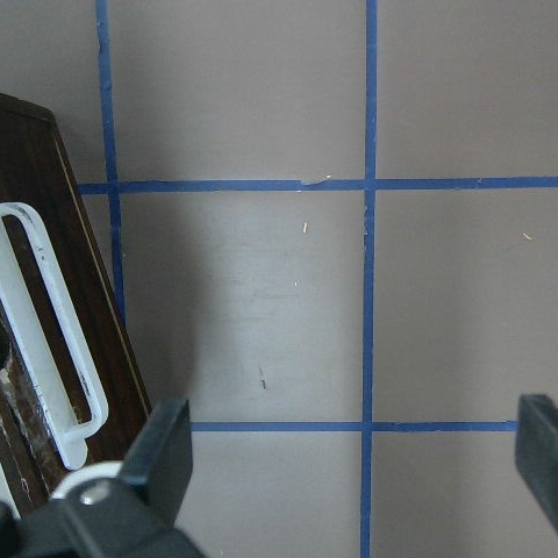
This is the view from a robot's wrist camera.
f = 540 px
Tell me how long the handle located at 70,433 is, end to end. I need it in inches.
6.4
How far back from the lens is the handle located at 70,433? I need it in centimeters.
36.5
